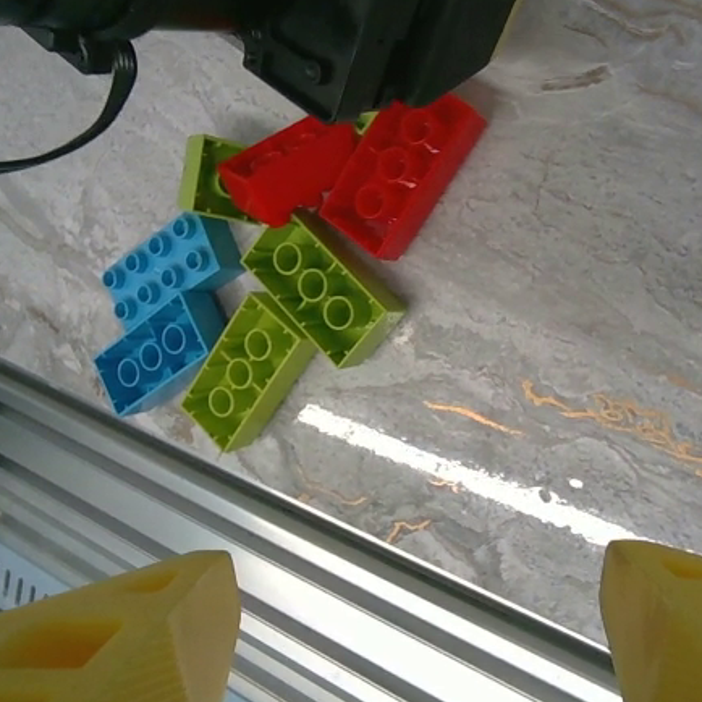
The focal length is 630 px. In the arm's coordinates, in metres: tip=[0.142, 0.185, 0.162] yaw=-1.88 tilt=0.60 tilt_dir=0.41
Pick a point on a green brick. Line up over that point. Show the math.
Green brick: pixel (259, 358)
Spot straight below the gripper: (586, 428)
Offset right in the image ≈ -0.127 m
Offset up in the image ≈ 0.028 m
Image right, in the arm's axes = (cos(yaw), sin(yaw)) = (cos(-1.88), sin(-1.88)) = (-0.304, -0.953)
Image up, in the arm's axes = (-sin(yaw), cos(yaw)) = (0.953, -0.304)
Move = offset right * image right + offset up * image up = -0.127 * (-0.304, -0.953) + 0.028 * (0.953, -0.304) = (0.065, 0.113) m
Goal = tip + move = (0.142, 0.185) + (0.065, 0.113) = (0.207, 0.298) m
Length of the move = sqrt(0.065^2 + 0.113^2) = 0.130 m
Lined up to begin with (within 0.02 m)? 0.130 >= 0.02, so no
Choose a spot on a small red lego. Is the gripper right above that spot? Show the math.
Small red lego: pixel (411, 152)
Spot straight below the gripper: (586, 428)
Offset right in the image ≈ -0.056 m
Offset up in the image ≈ 0.103 m
Image right, in the arm's axes = (cos(yaw), sin(yaw)) = (cos(-1.88), sin(-1.88)) = (-0.304, -0.953)
Image up, in the arm's axes = (-sin(yaw), cos(yaw)) = (0.953, -0.304)
Move = offset right * image right + offset up * image up = -0.056 * (-0.304, -0.953) + 0.103 * (0.953, -0.304) = (0.115, 0.022) m
Goal = tip + move = (0.142, 0.185) + (0.115, 0.022) = (0.257, 0.207) m
Length of the move = sqrt(0.115^2 + 0.022^2) = 0.117 m
Lined up (within 0.02 m)? 0.117 >= 0.02, so no
